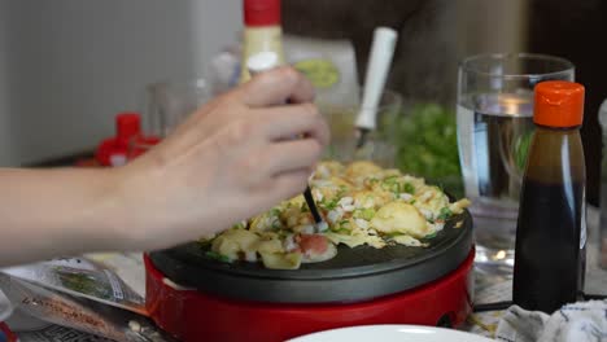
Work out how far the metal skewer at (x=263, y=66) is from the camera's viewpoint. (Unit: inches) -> The metal skewer at (x=263, y=66) sits about 42.5 in away.
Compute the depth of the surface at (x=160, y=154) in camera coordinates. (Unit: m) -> Roughly 0.918 m from the viewpoint.
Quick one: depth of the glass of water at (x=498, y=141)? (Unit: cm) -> It's roughly 126.1 cm from the lens.
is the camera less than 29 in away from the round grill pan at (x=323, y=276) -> no
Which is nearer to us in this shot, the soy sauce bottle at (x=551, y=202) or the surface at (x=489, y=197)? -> The soy sauce bottle at (x=551, y=202) is closer to the camera.
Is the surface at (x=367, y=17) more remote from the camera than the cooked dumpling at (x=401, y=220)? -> yes
